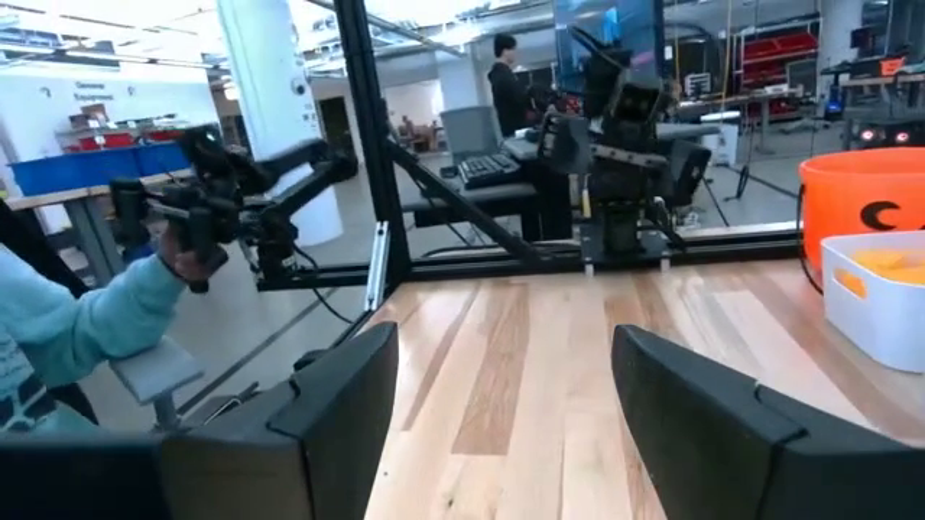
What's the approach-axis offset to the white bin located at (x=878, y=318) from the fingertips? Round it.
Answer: 26cm
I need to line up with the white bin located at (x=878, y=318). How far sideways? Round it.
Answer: right: 34cm
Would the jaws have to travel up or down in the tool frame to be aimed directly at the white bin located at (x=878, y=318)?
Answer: down
